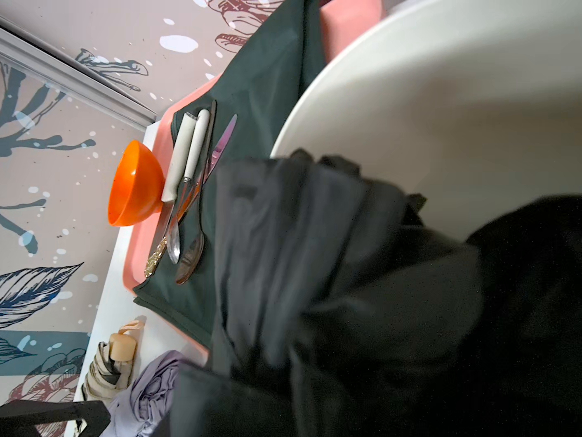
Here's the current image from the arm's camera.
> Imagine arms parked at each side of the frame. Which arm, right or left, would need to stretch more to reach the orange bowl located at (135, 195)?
Right.
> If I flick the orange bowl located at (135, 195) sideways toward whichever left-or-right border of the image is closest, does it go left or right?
Left.
